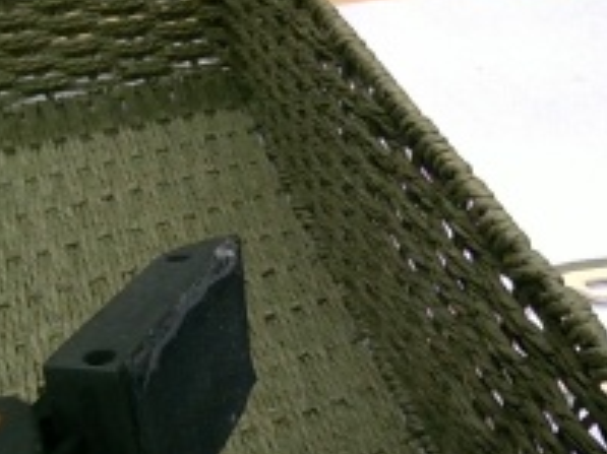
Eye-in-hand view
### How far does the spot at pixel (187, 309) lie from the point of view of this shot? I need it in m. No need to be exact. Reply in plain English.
Along the camera's viewing axis, the spot at pixel (187, 309) is 0.09 m out.

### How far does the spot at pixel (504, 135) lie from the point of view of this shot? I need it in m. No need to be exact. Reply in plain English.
Along the camera's viewing axis, the spot at pixel (504, 135) is 0.37 m out.

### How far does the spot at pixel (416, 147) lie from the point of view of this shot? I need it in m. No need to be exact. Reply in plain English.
Along the camera's viewing axis, the spot at pixel (416, 147) is 0.18 m out.

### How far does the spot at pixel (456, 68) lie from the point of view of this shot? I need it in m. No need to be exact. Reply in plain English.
Along the camera's viewing axis, the spot at pixel (456, 68) is 0.43 m out.

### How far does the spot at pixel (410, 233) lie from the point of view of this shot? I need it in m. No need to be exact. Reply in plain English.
Along the camera's viewing axis, the spot at pixel (410, 233) is 0.20 m out.

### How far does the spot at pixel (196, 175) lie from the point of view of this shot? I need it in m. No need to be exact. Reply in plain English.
Along the camera's viewing axis, the spot at pixel (196, 175) is 0.35 m out.

